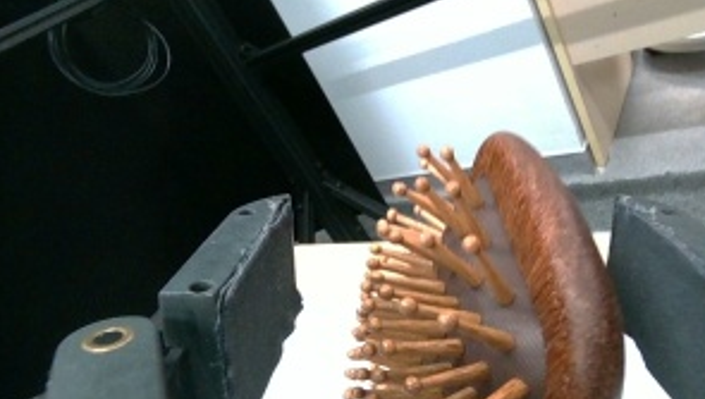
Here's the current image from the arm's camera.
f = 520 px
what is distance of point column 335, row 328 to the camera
About 1.5 ft
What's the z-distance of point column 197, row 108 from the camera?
About 4.9 ft
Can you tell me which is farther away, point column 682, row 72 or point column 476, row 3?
Point column 682, row 72
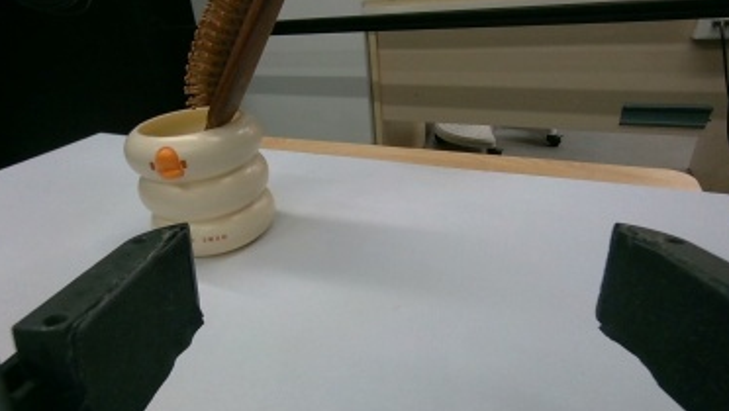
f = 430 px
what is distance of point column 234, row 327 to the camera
About 0.9 ft
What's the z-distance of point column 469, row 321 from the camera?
About 0.8 ft
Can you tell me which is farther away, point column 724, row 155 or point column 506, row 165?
Point column 724, row 155
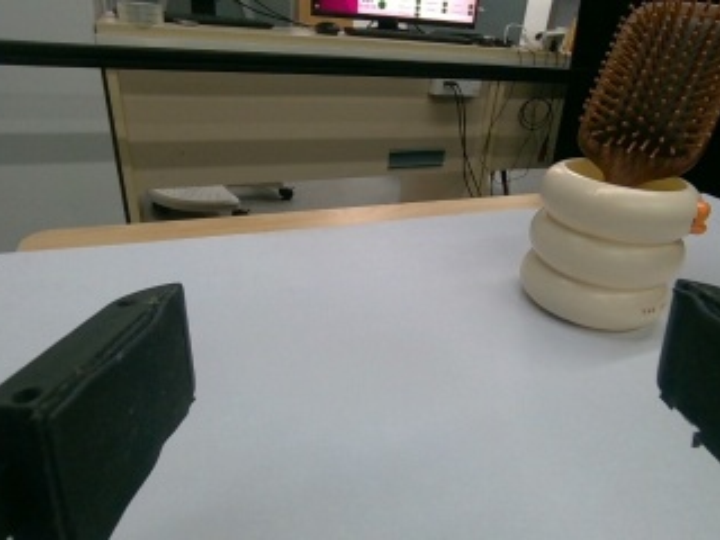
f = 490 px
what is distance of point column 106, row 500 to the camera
About 0.2 ft
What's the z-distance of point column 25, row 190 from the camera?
About 4.1 ft
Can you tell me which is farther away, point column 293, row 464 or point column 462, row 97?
Point column 462, row 97
